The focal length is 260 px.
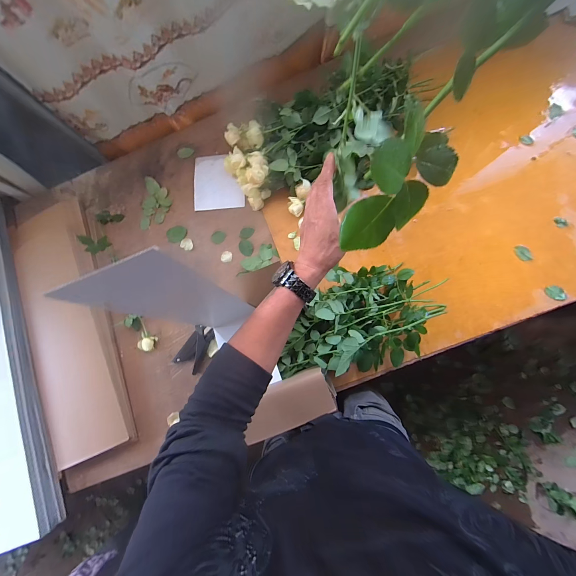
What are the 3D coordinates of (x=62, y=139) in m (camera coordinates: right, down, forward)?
(-0.656, -0.430, 0.754)

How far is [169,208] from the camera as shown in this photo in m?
0.785

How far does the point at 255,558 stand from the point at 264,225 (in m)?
0.659

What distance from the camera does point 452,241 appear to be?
66.6 centimetres

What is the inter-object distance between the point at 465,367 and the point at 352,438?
3.752ft

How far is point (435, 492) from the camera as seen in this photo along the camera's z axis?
9.22 inches

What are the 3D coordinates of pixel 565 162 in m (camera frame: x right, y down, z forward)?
(0.672, -0.304, 0.629)

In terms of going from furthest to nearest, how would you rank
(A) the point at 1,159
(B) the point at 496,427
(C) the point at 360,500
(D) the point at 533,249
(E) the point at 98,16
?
(B) the point at 496,427 → (A) the point at 1,159 → (D) the point at 533,249 → (E) the point at 98,16 → (C) the point at 360,500

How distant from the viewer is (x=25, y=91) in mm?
625

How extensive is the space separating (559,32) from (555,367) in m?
1.253

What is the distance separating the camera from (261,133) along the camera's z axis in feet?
2.200

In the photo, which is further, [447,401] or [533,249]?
[447,401]

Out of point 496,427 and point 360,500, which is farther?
point 496,427

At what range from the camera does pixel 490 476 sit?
1.183 metres

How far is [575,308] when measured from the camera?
42.11 inches

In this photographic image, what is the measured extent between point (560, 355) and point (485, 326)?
974 mm

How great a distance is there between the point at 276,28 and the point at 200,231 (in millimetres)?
539

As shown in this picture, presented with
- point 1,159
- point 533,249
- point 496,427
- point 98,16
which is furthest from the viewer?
point 496,427

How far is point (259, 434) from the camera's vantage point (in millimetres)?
471

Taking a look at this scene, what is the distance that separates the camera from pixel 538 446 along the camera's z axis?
47.27 inches

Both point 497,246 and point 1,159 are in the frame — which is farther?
point 1,159

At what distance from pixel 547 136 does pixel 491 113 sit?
1.435 ft

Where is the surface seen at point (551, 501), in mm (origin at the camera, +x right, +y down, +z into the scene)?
(1160, 941, 1145)
